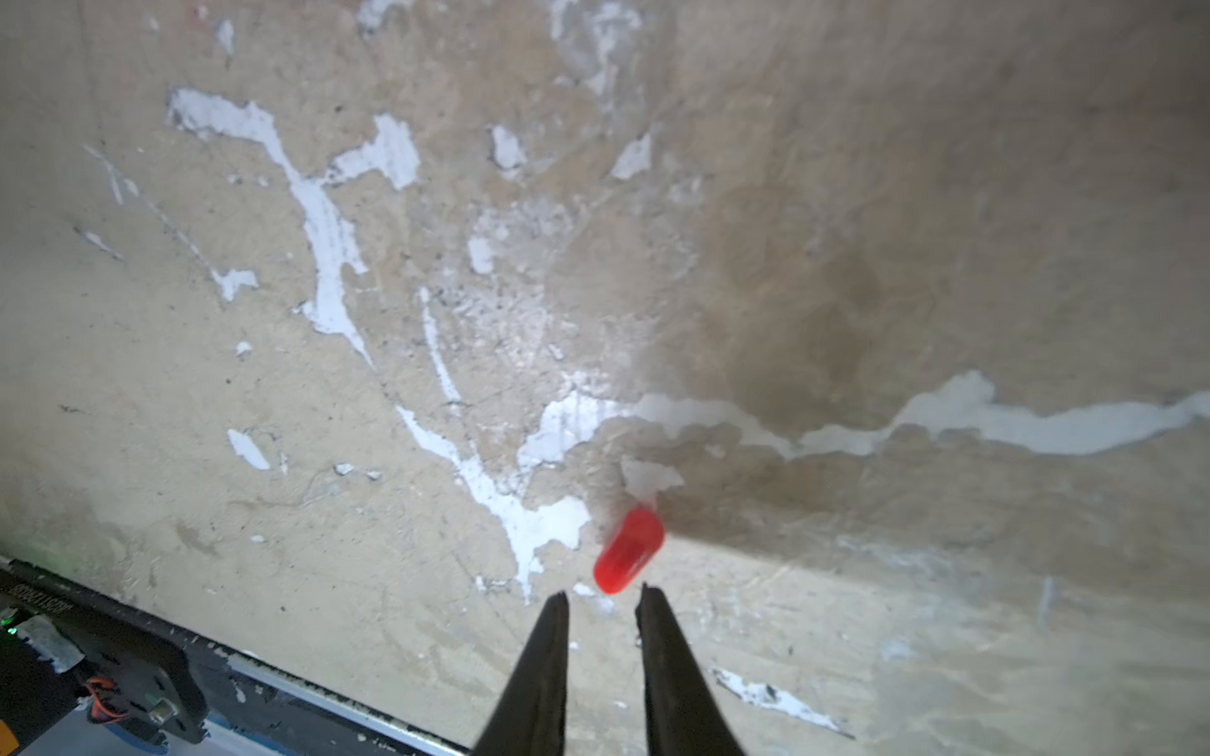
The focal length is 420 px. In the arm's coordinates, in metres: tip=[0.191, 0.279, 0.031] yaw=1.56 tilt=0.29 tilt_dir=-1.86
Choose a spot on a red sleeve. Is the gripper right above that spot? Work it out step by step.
Red sleeve: at (629, 552)
Going straight down, the gripper lands at: (622, 563)
Gap right in the picture ≈ 0.002 m
Gap up in the picture ≈ 0.003 m
Picture right, in the arm's axes = (cos(yaw), sin(yaw)) = (cos(1.56), sin(1.56)) = (0.011, 1.000)
Picture up, in the arm's axes = (-sin(yaw), cos(yaw)) = (-1.000, 0.011)
Move = gap right × picture right + gap up × picture up = 0.002 × (0.011, 1.000) + 0.003 × (-1.000, 0.011) = (-0.003, 0.002) m
Goal = tip + move = (0.191, 0.279) + (-0.003, 0.002) = (0.188, 0.281) m
Length of the move = √((-0.003)² + 0.002²) = 0.004 m
Lined up (within 0.02 m)? 0.004 < 0.02, so yes
